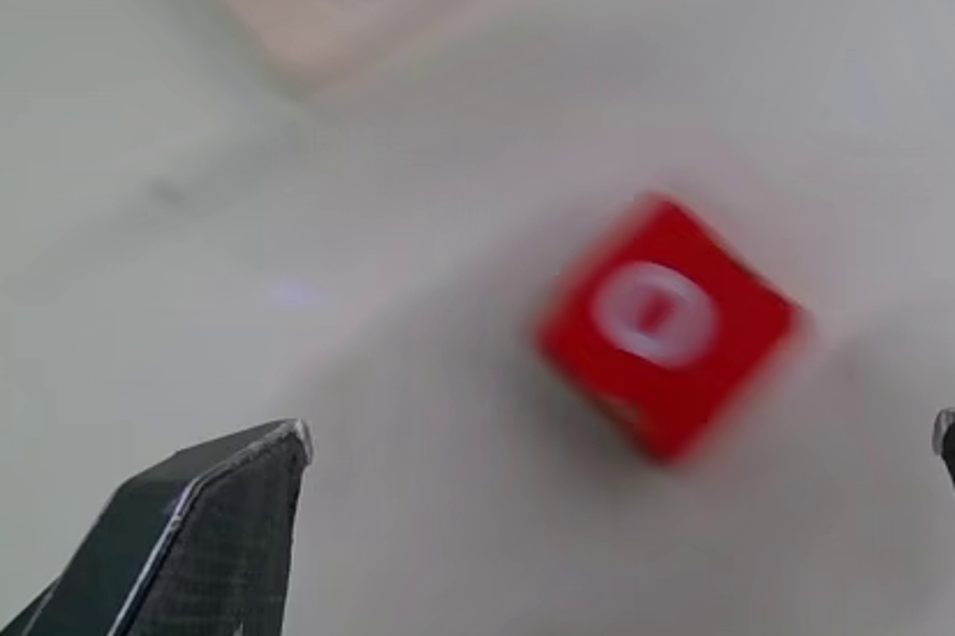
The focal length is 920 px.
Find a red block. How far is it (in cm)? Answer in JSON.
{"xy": [664, 327], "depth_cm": 12.2}
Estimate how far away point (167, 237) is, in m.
0.139
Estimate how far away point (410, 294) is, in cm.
13.4
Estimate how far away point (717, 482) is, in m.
0.123
